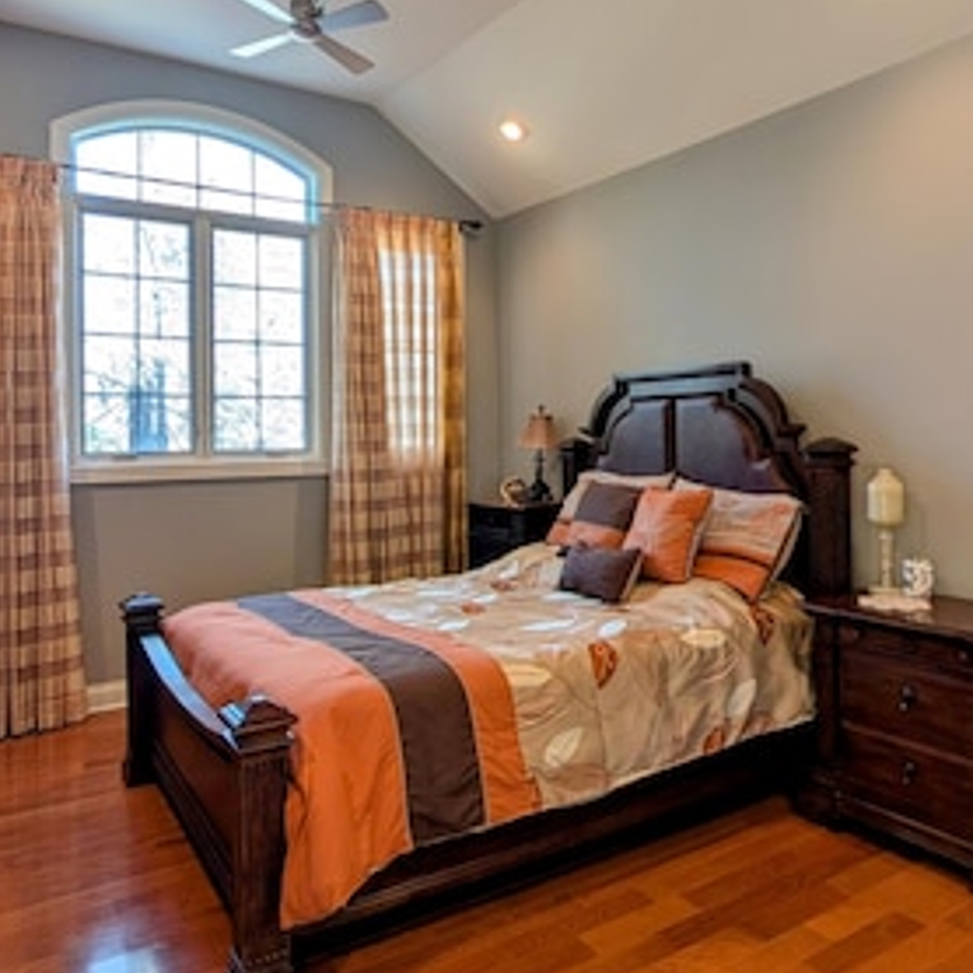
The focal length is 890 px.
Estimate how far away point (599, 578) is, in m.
3.471
